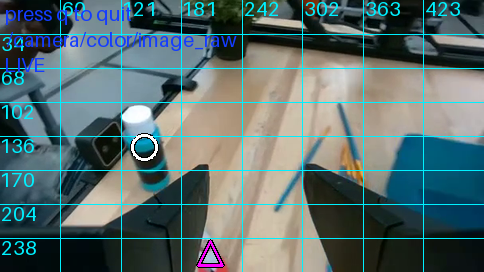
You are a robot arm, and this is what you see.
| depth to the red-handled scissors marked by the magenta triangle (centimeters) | 23.7 |
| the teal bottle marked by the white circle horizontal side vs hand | left |
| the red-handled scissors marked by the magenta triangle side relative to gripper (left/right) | left |
